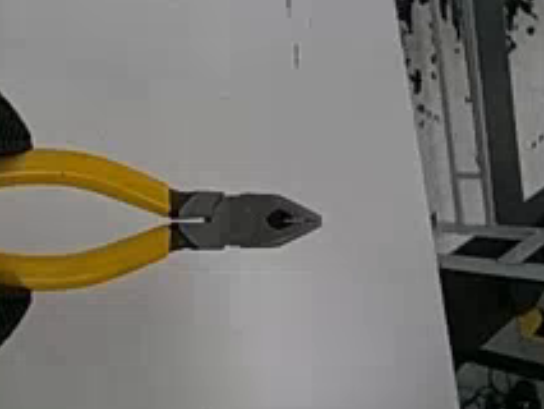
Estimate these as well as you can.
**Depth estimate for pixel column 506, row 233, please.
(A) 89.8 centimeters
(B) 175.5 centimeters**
(B) 175.5 centimeters

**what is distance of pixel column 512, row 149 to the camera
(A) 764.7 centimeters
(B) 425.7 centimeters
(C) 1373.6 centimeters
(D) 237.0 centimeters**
(D) 237.0 centimeters

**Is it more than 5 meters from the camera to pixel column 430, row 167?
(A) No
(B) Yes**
(A) No

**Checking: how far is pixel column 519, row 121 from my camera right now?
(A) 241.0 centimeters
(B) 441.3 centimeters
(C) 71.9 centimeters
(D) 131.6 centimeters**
(A) 241.0 centimeters

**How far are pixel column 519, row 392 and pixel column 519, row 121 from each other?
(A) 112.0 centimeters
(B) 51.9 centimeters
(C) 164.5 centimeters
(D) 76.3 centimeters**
(A) 112.0 centimeters

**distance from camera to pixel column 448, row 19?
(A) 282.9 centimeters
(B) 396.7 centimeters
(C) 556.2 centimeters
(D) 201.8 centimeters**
(D) 201.8 centimeters

